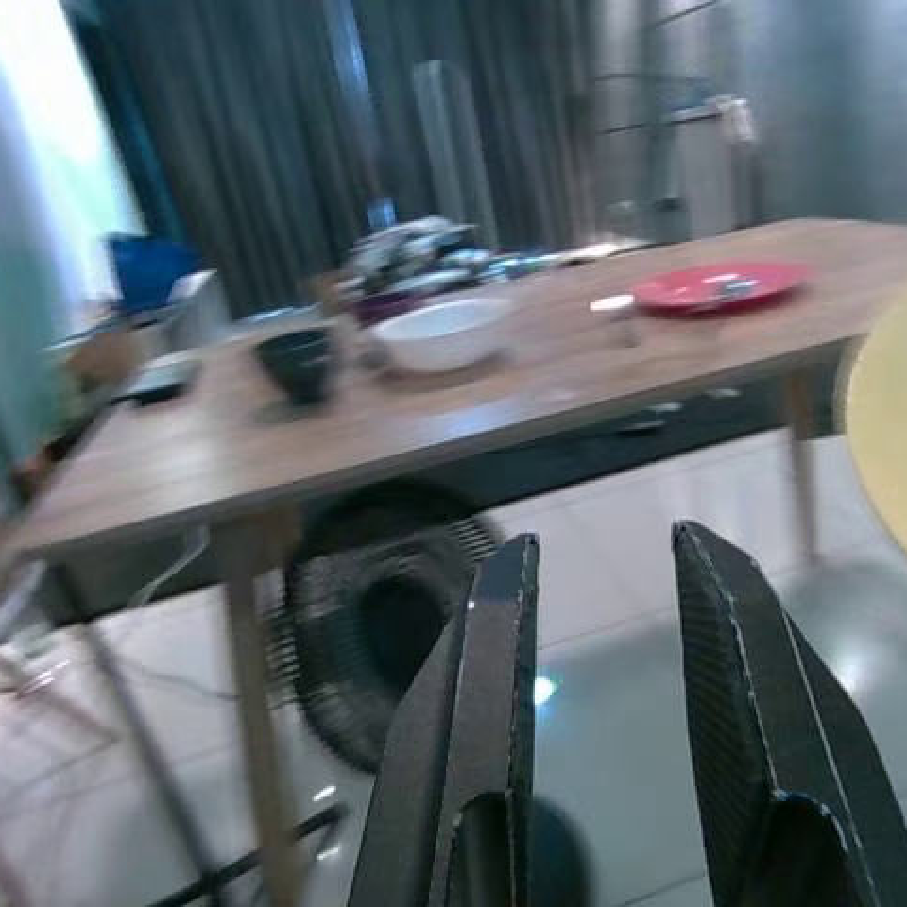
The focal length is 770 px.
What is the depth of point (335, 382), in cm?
77.9
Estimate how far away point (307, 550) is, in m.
0.753
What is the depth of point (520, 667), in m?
0.077
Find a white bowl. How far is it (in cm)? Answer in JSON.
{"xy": [448, 335], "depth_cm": 75.0}
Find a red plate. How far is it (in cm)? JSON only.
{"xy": [730, 284], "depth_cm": 85.3}
